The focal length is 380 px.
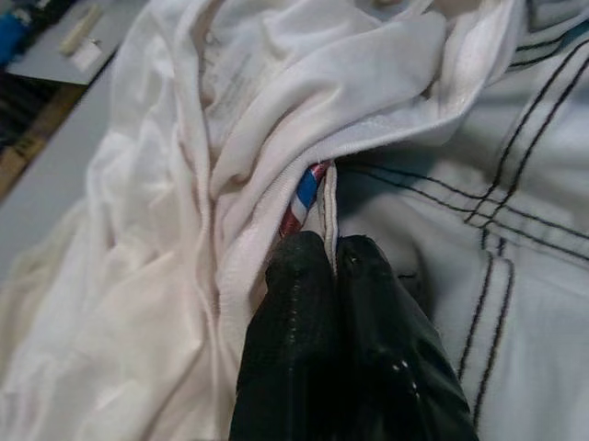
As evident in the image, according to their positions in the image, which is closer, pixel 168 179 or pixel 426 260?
pixel 426 260

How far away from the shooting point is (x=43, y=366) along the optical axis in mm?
182

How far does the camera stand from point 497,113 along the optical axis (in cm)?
11.6

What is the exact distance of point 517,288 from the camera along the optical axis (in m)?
0.096

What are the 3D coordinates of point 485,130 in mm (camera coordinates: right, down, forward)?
(59, -29, 116)

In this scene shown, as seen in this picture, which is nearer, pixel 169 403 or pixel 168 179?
pixel 169 403

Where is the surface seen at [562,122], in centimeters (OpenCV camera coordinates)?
(7.6, -2.9, 10.6)

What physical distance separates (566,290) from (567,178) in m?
0.031

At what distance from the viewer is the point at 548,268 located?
0.327ft

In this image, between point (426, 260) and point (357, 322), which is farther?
point (426, 260)

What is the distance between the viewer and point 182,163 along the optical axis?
165 mm

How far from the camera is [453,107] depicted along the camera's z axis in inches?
4.20

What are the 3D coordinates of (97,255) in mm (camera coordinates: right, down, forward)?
(-108, 17, 204)

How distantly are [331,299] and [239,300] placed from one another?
40mm

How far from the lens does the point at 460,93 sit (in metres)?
0.107

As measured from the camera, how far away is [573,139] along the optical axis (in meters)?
0.103

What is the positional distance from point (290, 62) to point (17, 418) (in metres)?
0.190

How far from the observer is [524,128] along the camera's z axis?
0.111 metres

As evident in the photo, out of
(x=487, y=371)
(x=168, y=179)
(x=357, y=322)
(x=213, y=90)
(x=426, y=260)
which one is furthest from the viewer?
(x=168, y=179)

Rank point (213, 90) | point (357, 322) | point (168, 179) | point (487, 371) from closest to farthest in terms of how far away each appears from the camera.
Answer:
point (357, 322) → point (487, 371) → point (213, 90) → point (168, 179)

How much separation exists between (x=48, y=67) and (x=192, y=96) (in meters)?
0.933

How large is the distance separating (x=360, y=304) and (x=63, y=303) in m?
0.199

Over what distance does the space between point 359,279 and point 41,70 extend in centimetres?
106.1
